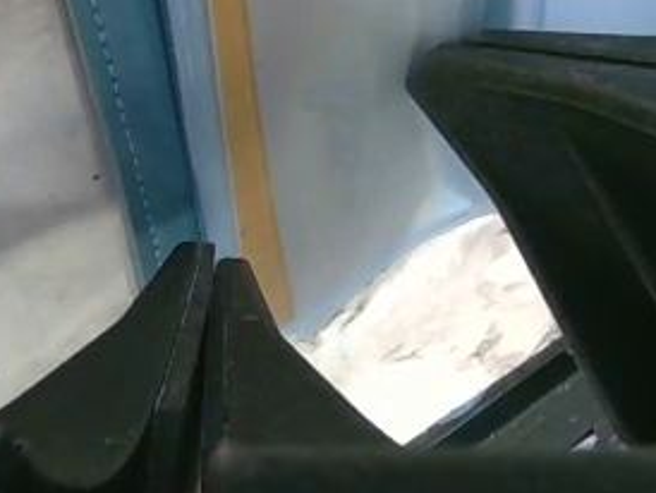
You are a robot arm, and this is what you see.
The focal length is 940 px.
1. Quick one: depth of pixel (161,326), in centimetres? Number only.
10.8
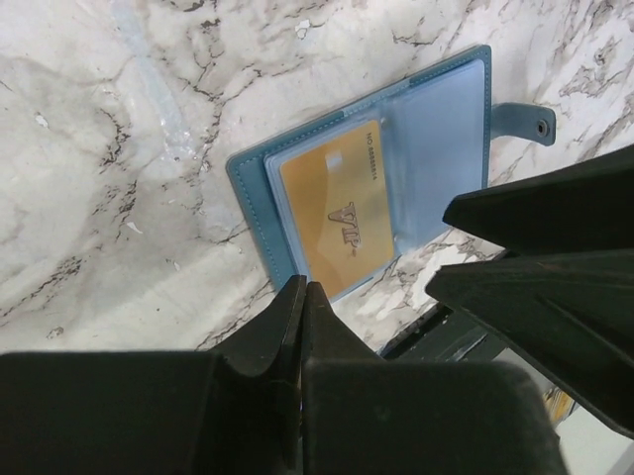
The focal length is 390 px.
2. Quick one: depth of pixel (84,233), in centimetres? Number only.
14.0
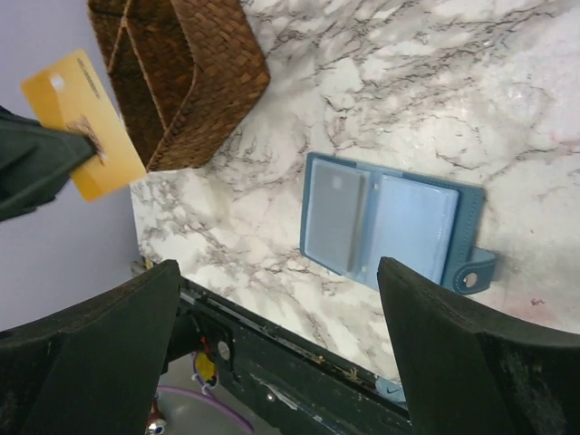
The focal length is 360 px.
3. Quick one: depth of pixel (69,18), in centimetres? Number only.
63.8
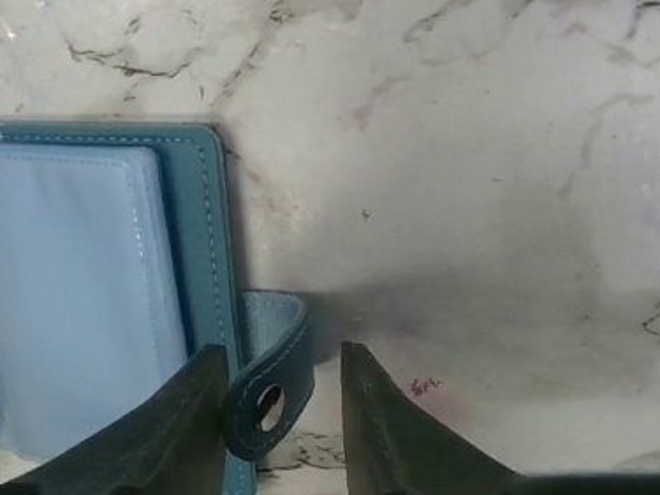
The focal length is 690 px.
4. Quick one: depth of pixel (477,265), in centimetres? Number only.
14.8
